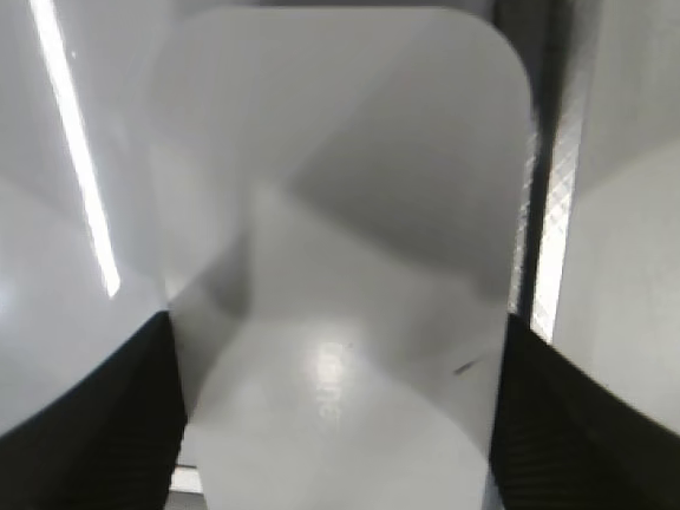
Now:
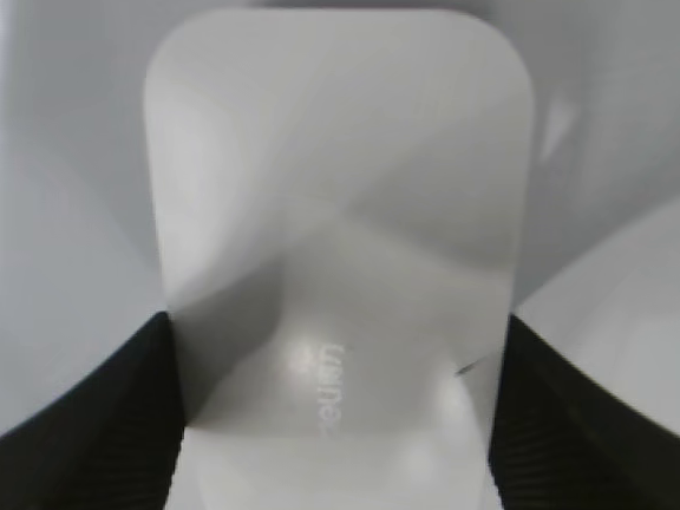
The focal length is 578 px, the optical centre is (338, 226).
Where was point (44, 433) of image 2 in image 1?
on the gripper
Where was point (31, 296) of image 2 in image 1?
out of view
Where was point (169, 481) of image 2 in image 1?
on the gripper
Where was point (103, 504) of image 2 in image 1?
on the gripper
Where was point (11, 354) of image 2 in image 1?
out of view
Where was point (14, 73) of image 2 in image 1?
out of view
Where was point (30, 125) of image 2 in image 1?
out of view
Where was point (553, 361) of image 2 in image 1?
on the gripper
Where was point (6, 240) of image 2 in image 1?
out of view
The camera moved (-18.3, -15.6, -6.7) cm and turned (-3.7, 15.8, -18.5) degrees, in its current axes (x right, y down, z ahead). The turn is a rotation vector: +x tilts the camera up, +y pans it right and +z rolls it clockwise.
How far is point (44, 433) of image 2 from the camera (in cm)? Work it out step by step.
Match in image 1: it moves with the camera, so can't triangulate
Estimated depth ~ 7.6 cm
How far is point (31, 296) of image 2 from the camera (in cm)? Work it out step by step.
Match in image 1: out of view, so can't triangulate
Estimated depth ~ 13.7 cm
